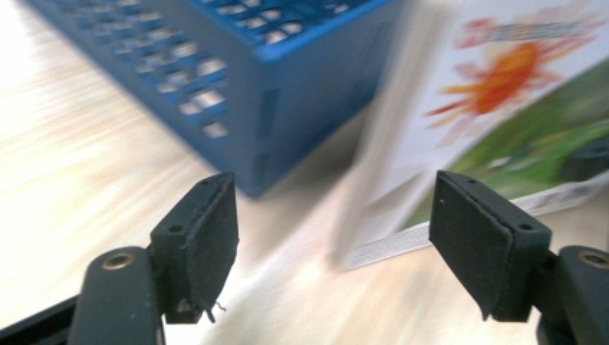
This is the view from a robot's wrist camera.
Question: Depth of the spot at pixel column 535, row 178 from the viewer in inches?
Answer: 6.4 inches.

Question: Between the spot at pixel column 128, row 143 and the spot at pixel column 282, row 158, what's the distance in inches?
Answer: 3.6 inches.

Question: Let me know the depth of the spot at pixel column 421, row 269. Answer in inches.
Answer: 6.6 inches.

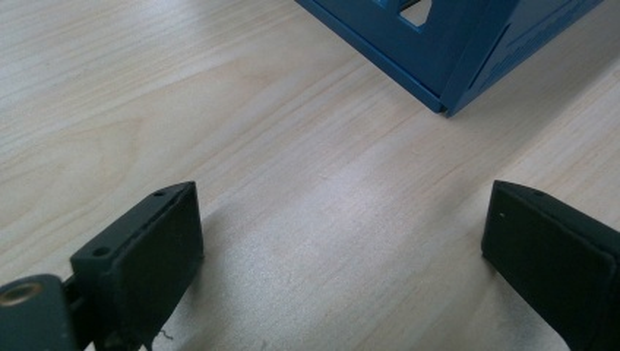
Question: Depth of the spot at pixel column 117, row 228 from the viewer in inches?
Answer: 2.5 inches.

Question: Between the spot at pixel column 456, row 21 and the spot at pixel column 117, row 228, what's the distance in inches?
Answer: 4.2 inches.

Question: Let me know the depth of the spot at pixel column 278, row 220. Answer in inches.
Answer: 4.3 inches.

